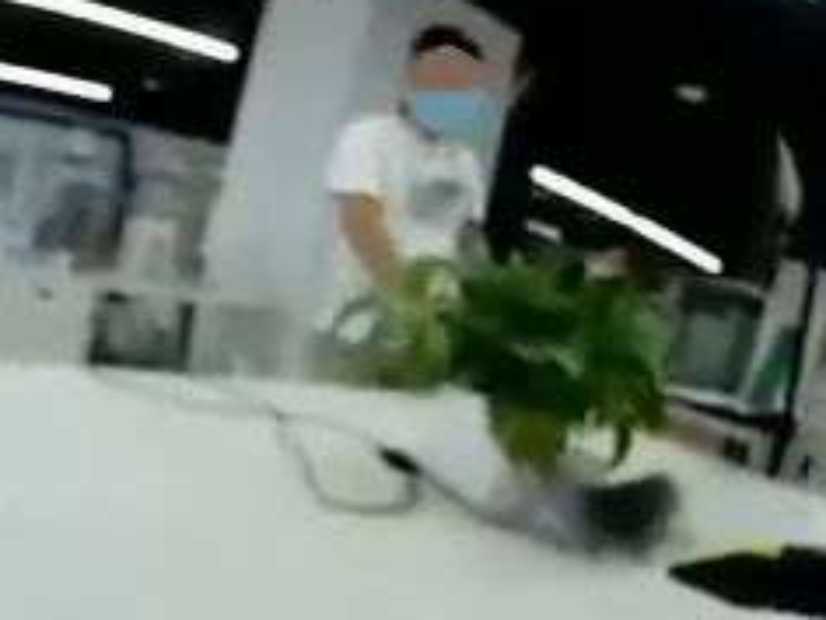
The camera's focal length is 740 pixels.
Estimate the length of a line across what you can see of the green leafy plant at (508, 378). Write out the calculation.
True span ≈ 21.0 cm
Opposite edges: (506, 266), (510, 458)
Span in the image = sqrt((510 - 506)^2 + (458 - 266)^2) = 192 px
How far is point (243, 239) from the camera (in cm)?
339.6
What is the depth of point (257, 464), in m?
0.839
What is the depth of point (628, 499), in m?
0.788
